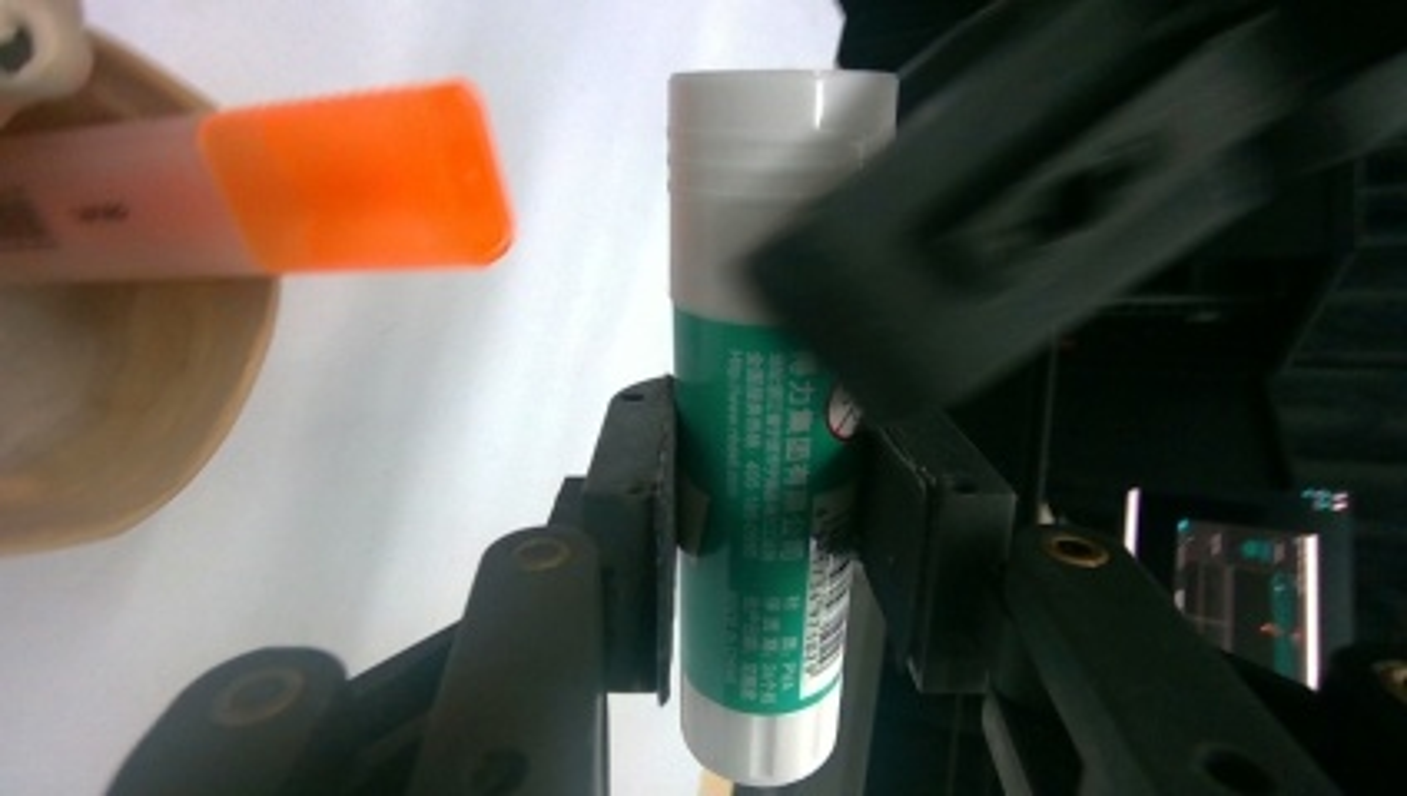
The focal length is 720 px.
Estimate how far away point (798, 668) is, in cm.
9.4
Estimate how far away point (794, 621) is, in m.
0.09
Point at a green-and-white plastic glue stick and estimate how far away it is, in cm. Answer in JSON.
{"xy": [764, 482], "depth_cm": 8.6}
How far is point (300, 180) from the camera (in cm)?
9.5
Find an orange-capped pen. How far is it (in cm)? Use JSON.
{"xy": [343, 177], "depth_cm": 9.3}
